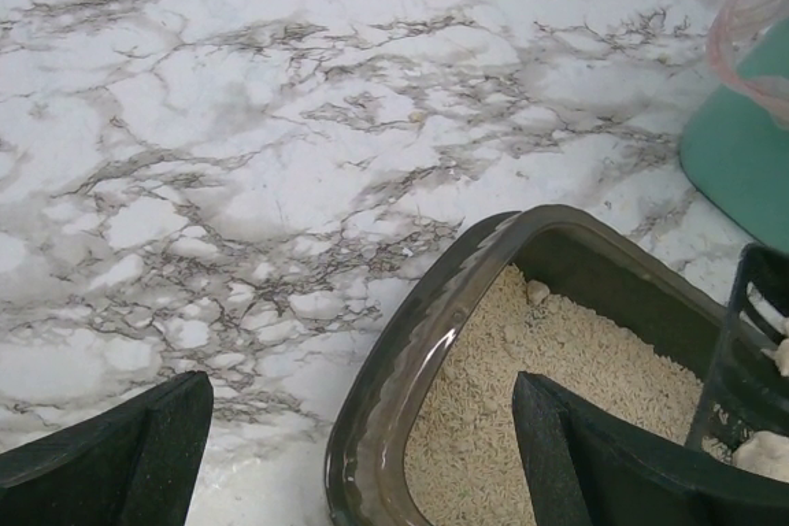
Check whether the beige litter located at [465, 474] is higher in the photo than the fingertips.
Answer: No
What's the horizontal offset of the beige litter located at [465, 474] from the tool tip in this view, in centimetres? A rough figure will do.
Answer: Right 6 cm
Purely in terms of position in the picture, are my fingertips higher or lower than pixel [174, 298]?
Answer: Lower
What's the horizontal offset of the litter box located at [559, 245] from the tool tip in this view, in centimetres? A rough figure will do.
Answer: Right 13 cm
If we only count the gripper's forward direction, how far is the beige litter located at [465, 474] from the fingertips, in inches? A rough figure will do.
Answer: 3 in
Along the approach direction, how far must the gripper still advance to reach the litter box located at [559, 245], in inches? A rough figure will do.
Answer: 8 in
